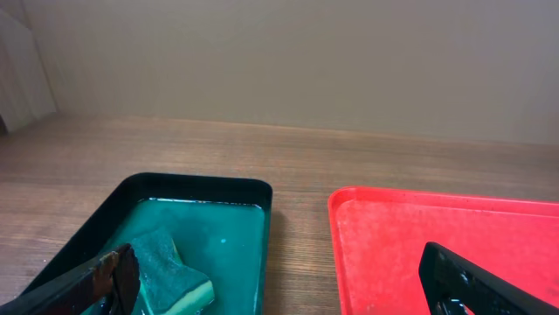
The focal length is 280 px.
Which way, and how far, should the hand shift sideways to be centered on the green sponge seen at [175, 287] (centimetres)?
8.4 centimetres left
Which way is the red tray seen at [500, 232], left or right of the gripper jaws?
right
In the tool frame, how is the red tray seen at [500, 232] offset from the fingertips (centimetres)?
27.8 centimetres right, then 16.7 centimetres down, then 20.7 centimetres forward
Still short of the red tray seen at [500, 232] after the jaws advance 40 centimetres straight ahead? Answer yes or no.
no
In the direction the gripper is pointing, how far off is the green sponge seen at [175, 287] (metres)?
0.090 metres
